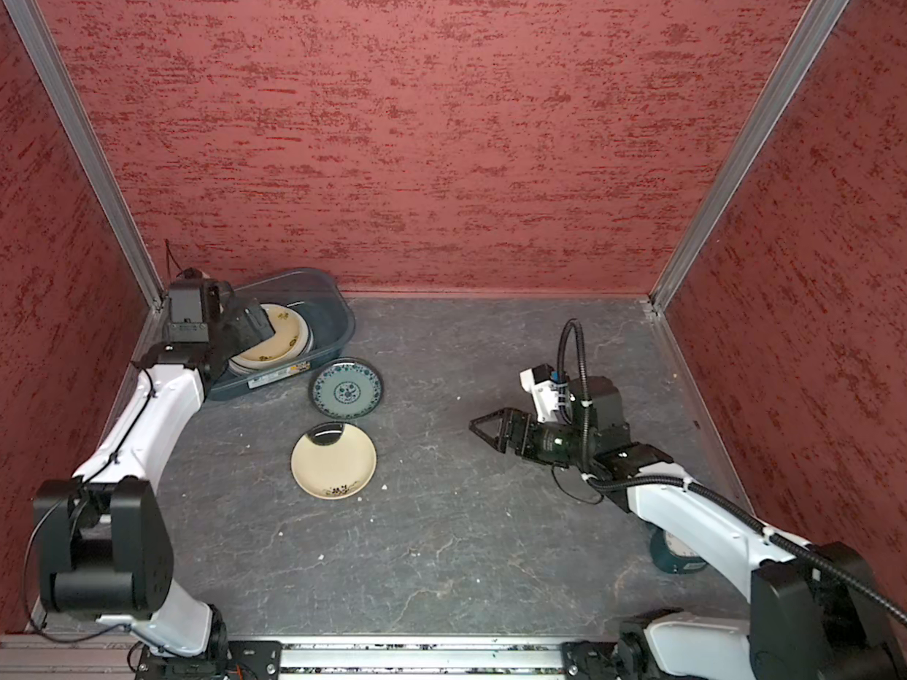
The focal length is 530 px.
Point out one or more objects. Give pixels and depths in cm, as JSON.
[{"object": "small teal patterned plate", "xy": [348, 388], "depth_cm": 107.6}]
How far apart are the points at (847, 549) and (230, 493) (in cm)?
82.5
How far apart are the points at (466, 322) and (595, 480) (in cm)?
59.7
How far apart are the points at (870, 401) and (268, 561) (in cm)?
91.7
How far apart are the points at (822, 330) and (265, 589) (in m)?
0.962
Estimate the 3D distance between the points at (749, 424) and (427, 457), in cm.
60.8
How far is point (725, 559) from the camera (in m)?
0.499
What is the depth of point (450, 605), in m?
0.815
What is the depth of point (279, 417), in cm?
103.3
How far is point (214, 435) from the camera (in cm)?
100.5
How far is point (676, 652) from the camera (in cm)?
61.1
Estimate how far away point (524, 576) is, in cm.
84.4
